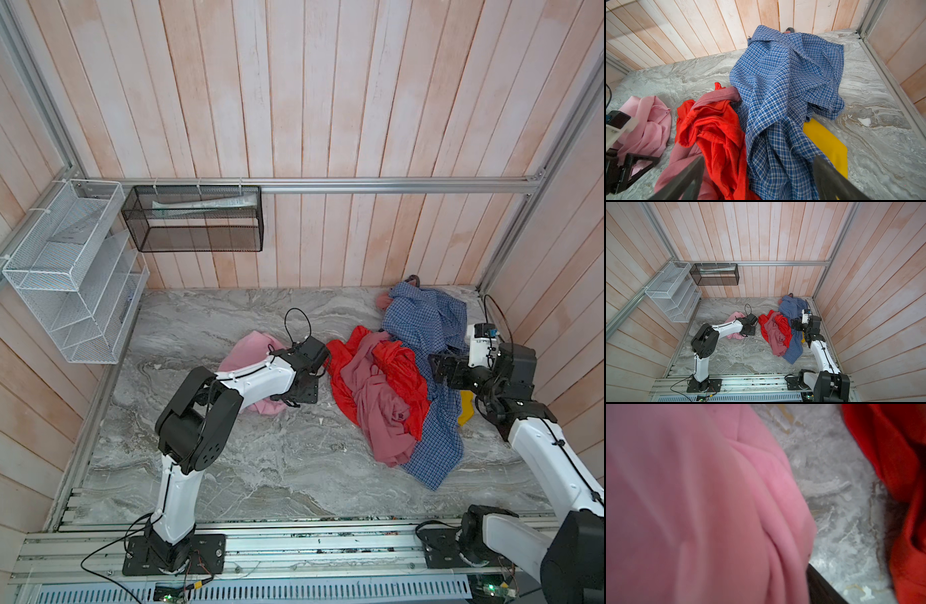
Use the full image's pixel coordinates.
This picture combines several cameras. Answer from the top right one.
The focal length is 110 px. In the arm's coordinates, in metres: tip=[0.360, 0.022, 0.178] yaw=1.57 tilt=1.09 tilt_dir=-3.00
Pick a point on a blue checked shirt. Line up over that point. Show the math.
Blue checked shirt: pixel (787, 83)
Spot straight below the gripper: (767, 167)
Gap right in the image ≈ 0.039 m
Gap up in the image ≈ 0.099 m
Image right, in the arm's axes = (cos(yaw), sin(yaw)) = (cos(1.57), sin(1.57)) = (0.001, 1.000)
Image up, in the arm's axes = (-sin(yaw), cos(yaw)) = (-1.000, 0.001)
Move = gap right * image right + gap up * image up = 0.039 * (0.001, 1.000) + 0.099 * (-1.000, 0.001) = (-0.099, 0.039) m
Goal = tip + move = (0.360, 0.022) + (-0.099, 0.039) = (0.261, 0.061) m
Length of the move = sqrt((-0.099)^2 + 0.039^2) = 0.106 m
Lined up to begin with (within 0.02 m)? 0.106 >= 0.02, so no
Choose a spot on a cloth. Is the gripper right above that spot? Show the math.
Cloth: pixel (652, 124)
Spot straight below the gripper: (767, 167)
Gap right in the image ≈ -0.345 m
Gap up in the image ≈ 0.113 m
Image right, in the arm's axes = (cos(yaw), sin(yaw)) = (cos(1.57), sin(1.57)) = (0.001, 1.000)
Image up, in the arm's axes = (-sin(yaw), cos(yaw)) = (-1.000, 0.001)
Move = gap right * image right + gap up * image up = -0.345 * (0.001, 1.000) + 0.113 * (-1.000, 0.001) = (-0.113, -0.345) m
Goal = tip + move = (0.360, 0.022) + (-0.113, -0.345) = (0.247, -0.323) m
Length of the move = sqrt((-0.113)^2 + (-0.345)^2) = 0.363 m
Lined up (within 0.02 m)? 0.363 >= 0.02, so no
